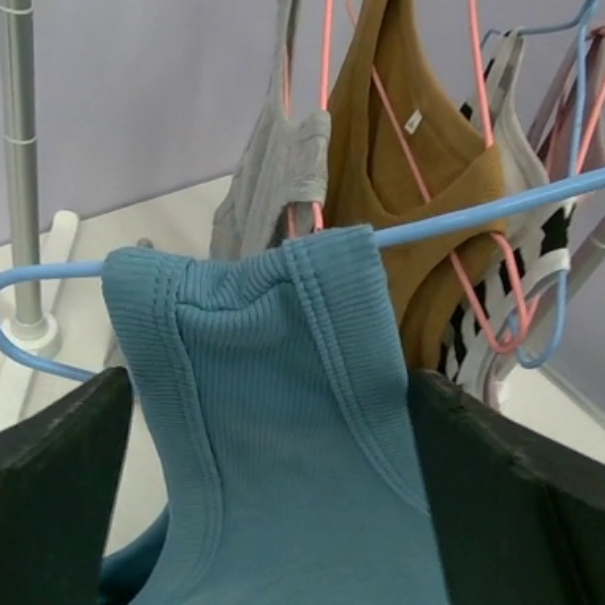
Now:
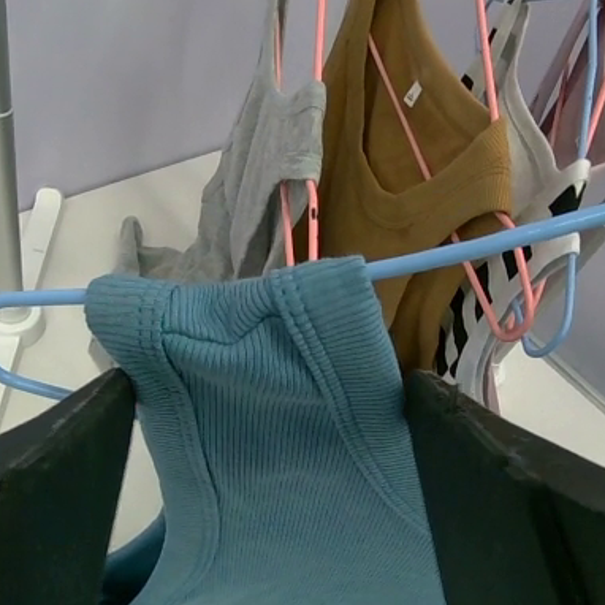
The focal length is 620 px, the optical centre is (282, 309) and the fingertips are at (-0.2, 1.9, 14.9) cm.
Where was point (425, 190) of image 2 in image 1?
[425, 212]
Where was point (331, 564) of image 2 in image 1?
[333, 553]
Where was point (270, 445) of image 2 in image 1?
[273, 423]
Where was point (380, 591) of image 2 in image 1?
[379, 578]
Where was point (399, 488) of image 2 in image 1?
[400, 468]
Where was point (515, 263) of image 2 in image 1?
[509, 279]
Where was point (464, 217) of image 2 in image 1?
[462, 237]
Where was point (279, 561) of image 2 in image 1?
[282, 551]
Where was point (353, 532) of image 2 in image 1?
[355, 517]
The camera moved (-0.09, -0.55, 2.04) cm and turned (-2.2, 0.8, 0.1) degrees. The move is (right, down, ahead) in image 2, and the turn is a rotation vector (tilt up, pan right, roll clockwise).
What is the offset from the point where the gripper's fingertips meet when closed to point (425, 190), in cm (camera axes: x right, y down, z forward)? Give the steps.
Same point in image 1: (425, 212)
Lens distortion: small
With the camera's turn undone = (425, 212) rotated by (2.2, -0.8, -0.1) degrees = (417, 188)
Disparity in x = 417 - 425 = -8 px, too small to triangulate
Depth ~ 38.1 cm
Right of the camera = (x - centre x) * depth / focal length = (425 - 282) * 38.1 / 620 = 8.8 cm
Down from the camera = (y - centre y) * depth / focal length = (190 - 309) * 38.1 / 620 = -7.3 cm
Offset = (right, down, depth) - fingertips = (8.8, -7.3, 38.1) - (-0.2, 1.9, 14.9) = (9.0, -9.2, 23.2) cm
Would closing now pinch that exact spot? no
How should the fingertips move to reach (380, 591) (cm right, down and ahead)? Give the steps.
Same point in image 1: (379, 578)
Lens distortion: small
With the camera's turn undone = (379, 578) rotated by (2.2, -0.8, -0.1) degrees = (369, 549)
Disparity in y = 549 - 591 = -42 px
Pixels from centre = 549 - 309 = 240 px
Depth = (focal length * move down - pixels from centre * move ahead) / disparity = (620 * (-0.55) - 240 * 2.04) / (-42) = (-341 - 489.6) / (-42) = -830.6 / (-42) = 19.8 cm
Right of the camera = (x - centre x) * depth / focal length = (380 - 282) * 19.8 / 620 = 3.1 cm
Down from the camera = (y - centre y) * depth / focal length = (591 - 309) * 19.8 / 620 = 9.0 cm
Offset = (right, down, depth) - fingertips = (3.1, 9.0, 19.8) - (-0.2, 1.9, 14.9) = (3.3, 7.1, 4.9) cm
Would closing now pinch that exact spot? no
